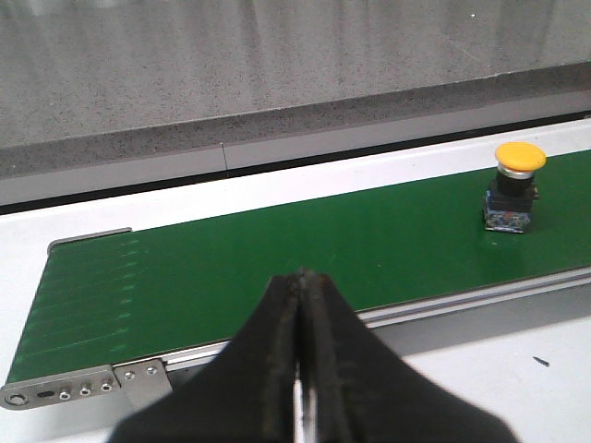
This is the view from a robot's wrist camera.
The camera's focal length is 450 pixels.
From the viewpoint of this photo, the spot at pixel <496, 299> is 366 millimetres away.
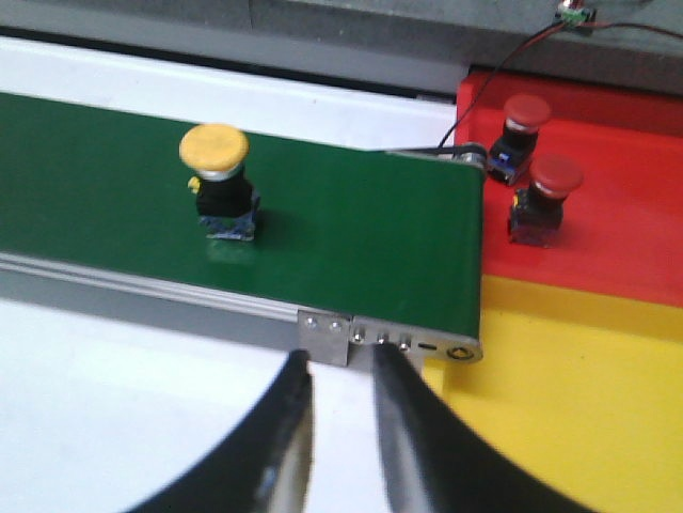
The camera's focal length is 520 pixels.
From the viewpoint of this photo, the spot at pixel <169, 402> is 355 millimetres away.
